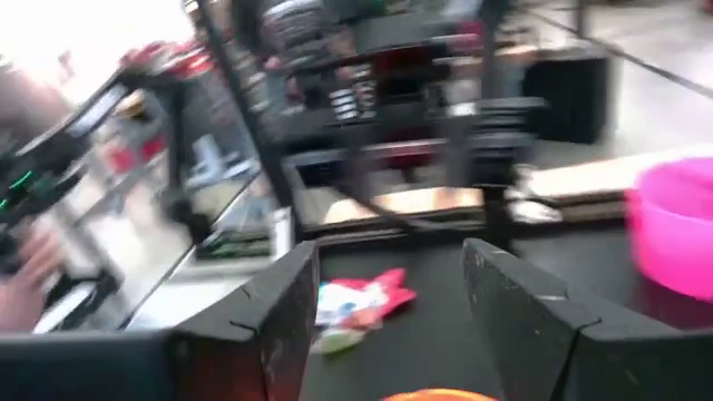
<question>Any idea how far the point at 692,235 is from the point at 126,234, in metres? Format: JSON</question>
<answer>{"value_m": 3.18}</answer>
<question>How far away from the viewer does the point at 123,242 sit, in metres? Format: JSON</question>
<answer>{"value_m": 2.68}</answer>
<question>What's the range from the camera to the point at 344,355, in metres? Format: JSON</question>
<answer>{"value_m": 0.48}</answer>
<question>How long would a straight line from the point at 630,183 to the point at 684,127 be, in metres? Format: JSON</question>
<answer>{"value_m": 2.26}</answer>
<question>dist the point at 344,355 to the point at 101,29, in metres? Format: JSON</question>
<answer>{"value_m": 3.15}</answer>
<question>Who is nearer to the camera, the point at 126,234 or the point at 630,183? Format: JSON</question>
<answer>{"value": "point at 630,183"}</answer>
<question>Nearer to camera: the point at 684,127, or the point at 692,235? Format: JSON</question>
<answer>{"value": "point at 692,235"}</answer>
